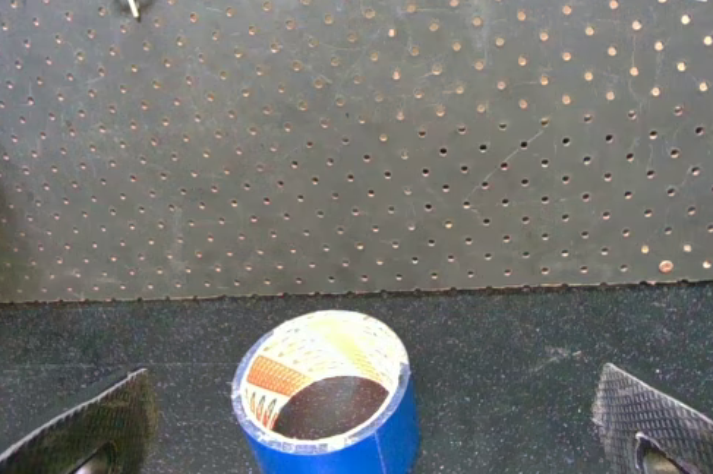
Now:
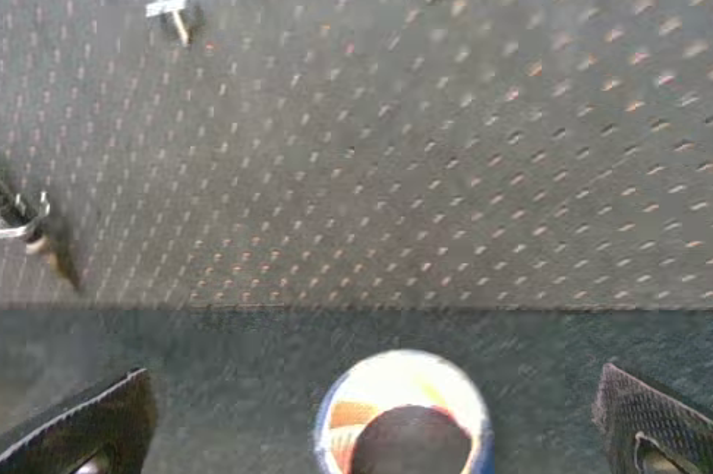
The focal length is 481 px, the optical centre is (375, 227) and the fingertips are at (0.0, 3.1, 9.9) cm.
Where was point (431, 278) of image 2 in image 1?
[365, 259]
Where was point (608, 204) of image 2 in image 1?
[527, 177]
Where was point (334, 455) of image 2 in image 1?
[253, 409]
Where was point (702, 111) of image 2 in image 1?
[601, 87]
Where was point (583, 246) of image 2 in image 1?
[507, 221]
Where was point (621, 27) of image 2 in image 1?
[528, 9]
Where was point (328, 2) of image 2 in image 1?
out of view
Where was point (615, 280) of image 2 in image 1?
[539, 256]
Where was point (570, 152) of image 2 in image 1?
[490, 126]
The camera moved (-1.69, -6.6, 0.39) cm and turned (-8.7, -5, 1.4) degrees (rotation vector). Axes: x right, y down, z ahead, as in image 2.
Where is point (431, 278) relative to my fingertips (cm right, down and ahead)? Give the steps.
Same point in image 1: (365, 259)
Lens distortion: small
Corrected for the turn = (365, 259) rotated by (8.7, 5, -1.4) degrees = (407, 185)
Parallax in y = 185 - 278 = -93 px
Pixels from centre = 185 - 227 = -42 px
Depth = (focal length * move down - pixels from centre * move ahead) / parallax = (481 * (-6.6) - (-42) * 0.39) / (-93) = (-3174.6 - (-16.38)) / (-93) = -3158.22 / (-93) = 34.0 cm
Right of the camera = (x - centre x) * depth / focal length = (431 - 375) * 34.0 / 481 = 4.0 cm
Down from the camera = (y - centre y) * depth / focal length = (278 - 227) * 34.0 / 481 = 3.6 cm
From the fingertips = (right, down, depth) - fingertips = (4.0, 3.6, 34.0) - (0.0, 3.1, 9.9) = (4.0, 0.5, 24.1) cm
Would closing now pinch that exact spot? no
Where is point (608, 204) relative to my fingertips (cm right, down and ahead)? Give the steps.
Same point in image 1: (527, 177)
Lens distortion: small
Corrected for the turn = (527, 177) rotated by (8.7, 5, -1.4) degrees = (578, 94)
Parallax in y = 94 - 204 = -110 px
Pixels from centre = 94 - 227 = -133 px
Depth = (focal length * move down - pixels from centre * move ahead) / parallax = (481 * (-6.6) - (-133) * 0.39) / (-110) = (-3174.6 - (-51.87)) / (-110) = -3122.73 / (-110) = 28.4 cm
Right of the camera = (x - centre x) * depth / focal length = (608 - 375) * 28.4 / 481 = 13.8 cm
Down from the camera = (y - centre y) * depth / focal length = (204 - 227) * 28.4 / 481 = -1.4 cm
From the fingertips = (right, down, depth) - fingertips = (13.8, -1.4, 28.4) - (0.0, 3.1, 9.9) = (13.8, -4.5, 18.5) cm
Would closing now pinch that exact spot? no
